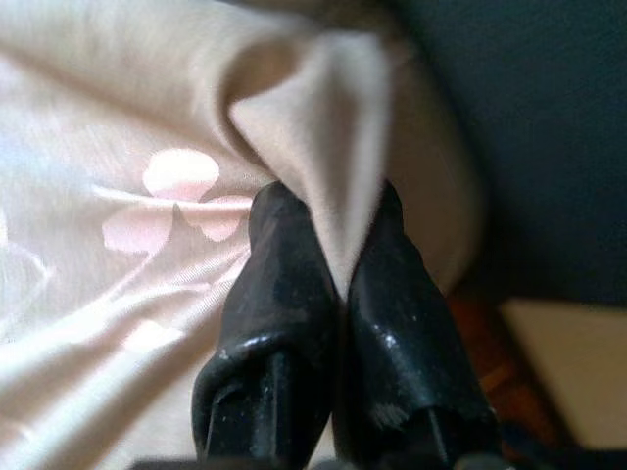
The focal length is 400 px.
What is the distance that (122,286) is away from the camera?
0.339 ft

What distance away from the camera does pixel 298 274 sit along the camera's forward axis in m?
0.06

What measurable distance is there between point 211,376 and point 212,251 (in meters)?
0.04

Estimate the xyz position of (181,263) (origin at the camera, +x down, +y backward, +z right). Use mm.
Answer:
(9, -102, -34)

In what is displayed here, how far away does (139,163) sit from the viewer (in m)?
0.10

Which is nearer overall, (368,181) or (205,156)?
(368,181)

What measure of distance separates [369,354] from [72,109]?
9.3 centimetres

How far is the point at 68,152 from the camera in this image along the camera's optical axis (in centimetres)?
10.1

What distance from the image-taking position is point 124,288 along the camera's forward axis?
103 mm

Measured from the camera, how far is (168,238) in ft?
0.33

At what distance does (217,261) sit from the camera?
101mm

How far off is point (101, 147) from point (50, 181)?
0.02 metres

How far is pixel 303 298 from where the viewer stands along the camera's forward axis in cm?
5.5

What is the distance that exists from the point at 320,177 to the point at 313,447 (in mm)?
43

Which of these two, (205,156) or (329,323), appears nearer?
(329,323)

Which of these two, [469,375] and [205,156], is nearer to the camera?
[469,375]

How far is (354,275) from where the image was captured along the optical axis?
2.37 inches

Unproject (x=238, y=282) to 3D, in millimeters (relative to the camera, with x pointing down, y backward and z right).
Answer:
(8, -60, -12)

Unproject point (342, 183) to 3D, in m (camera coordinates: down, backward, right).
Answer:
(-0.008, -0.065, 0.005)
